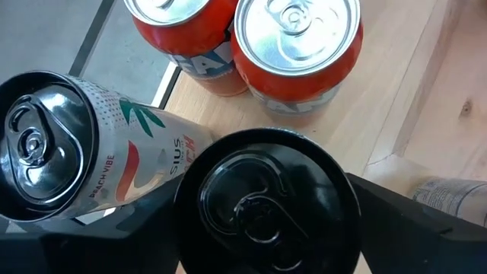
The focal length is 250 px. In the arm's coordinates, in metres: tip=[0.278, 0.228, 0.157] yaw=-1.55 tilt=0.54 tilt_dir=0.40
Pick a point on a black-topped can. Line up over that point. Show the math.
Black-topped can: pixel (265, 202)
Spot straight below the gripper: (268, 182)
Error right in the picture ≈ 0.003 m
Error up in the picture ≈ -0.005 m
Picture right, in the arm's axes = (cos(yaw), sin(yaw)) = (cos(-1.55), sin(-1.55)) = (0.021, -1.000)
Picture up, in the arm's axes = (-sin(yaw), cos(yaw)) = (1.000, 0.021)
Move = error right · picture right + error up · picture up = 0.003 · (0.021, -1.000) + (-0.005) · (1.000, 0.021) = (-0.005, -0.003) m
Goal = tip + move = (0.278, 0.228) + (-0.005, -0.003) = (0.273, 0.225) m
Distance to move = √((-0.005)² + (-0.003)²) = 0.006 m
Lined up to begin with (within 0.02 m)? 0.006 < 0.02, so yes
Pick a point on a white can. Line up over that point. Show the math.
White can: pixel (52, 152)
Spot straight below the gripper: (268, 182)
Error right in the picture ≈ -0.070 m
Error up in the picture ≈ 0.011 m
Picture right, in the arm's axes = (cos(yaw), sin(yaw)) = (cos(-1.55), sin(-1.55)) = (0.021, -1.000)
Picture up, in the arm's axes = (-sin(yaw), cos(yaw)) = (1.000, 0.021)
Move = error right · picture right + error up · picture up = -0.070 · (0.021, -1.000) + 0.011 · (1.000, 0.021) = (0.010, 0.070) m
Goal = tip + move = (0.278, 0.228) + (0.010, 0.070) = (0.288, 0.298) m
Distance to move = √(0.010² + 0.070²) = 0.071 m
Lined up to begin with (within 0.02 m)? 0.071 ≥ 0.02, so no
